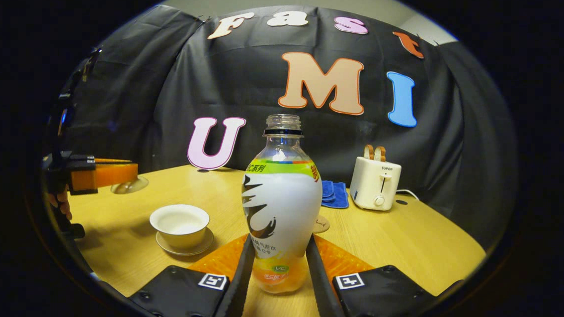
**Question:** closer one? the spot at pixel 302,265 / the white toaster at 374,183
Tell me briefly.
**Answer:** Should be the spot at pixel 302,265.

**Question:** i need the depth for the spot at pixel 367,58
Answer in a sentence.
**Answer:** The depth is 53.3 cm.

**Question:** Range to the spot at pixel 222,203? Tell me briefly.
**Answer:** Depth: 39.7 cm.

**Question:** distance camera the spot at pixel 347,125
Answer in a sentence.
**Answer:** The camera is 61.4 cm from the spot at pixel 347,125.

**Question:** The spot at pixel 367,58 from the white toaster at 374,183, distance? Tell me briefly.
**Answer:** About 65.9 cm.

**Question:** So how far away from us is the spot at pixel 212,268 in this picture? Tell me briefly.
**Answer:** 7.5 cm or so.

